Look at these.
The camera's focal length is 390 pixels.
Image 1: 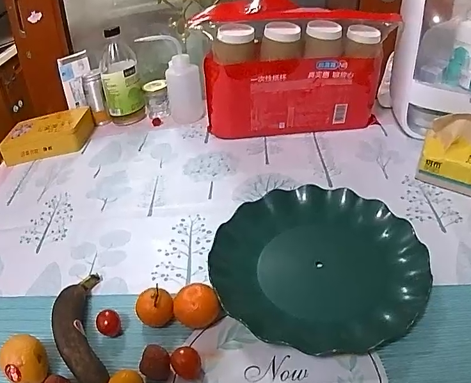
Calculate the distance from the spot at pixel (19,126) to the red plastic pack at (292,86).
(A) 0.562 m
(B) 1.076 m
(A)
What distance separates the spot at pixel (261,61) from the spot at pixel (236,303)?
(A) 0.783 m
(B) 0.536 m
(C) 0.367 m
(C)
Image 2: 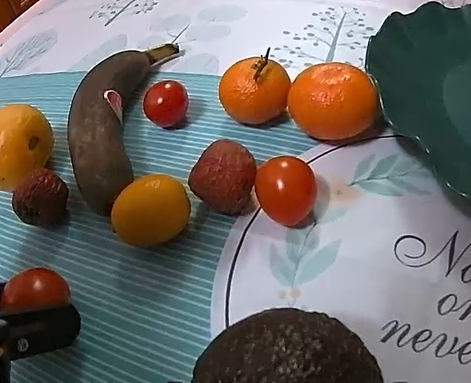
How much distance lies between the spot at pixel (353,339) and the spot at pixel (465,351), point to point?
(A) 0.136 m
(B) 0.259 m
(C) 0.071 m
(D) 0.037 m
(C)
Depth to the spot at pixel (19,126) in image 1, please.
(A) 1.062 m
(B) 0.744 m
(B)
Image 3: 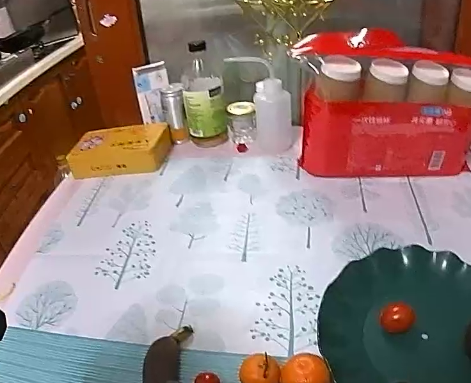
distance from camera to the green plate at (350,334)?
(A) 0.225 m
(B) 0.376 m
(B)
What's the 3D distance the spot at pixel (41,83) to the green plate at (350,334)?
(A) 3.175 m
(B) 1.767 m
(B)
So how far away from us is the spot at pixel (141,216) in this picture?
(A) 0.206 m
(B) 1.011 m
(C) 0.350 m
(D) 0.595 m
(D)
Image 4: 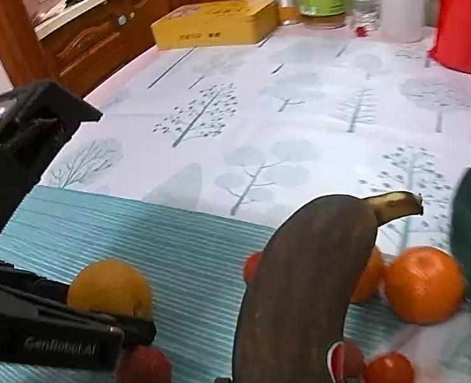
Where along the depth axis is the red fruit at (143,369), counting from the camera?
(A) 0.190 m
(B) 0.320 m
(A)
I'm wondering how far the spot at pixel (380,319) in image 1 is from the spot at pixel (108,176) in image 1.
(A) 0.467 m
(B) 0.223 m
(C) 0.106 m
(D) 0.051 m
(A)
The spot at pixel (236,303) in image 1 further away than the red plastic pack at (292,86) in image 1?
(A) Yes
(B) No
(B)
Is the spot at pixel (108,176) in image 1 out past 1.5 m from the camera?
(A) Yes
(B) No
(B)
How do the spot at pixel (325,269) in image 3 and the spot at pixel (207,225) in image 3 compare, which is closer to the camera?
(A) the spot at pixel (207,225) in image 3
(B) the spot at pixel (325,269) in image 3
(B)
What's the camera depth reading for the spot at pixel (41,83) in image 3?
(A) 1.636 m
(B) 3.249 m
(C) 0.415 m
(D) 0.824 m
(A)
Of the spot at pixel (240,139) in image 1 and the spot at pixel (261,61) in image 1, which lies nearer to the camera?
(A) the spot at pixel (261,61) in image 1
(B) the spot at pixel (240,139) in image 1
(A)
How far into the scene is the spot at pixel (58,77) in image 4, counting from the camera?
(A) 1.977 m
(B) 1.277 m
(B)
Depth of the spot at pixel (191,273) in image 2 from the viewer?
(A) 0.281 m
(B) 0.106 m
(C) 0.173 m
(C)
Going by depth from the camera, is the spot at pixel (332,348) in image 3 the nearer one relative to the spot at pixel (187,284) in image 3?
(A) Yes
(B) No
(A)
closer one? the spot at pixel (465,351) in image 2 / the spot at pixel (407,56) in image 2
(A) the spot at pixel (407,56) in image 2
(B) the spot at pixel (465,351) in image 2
(B)
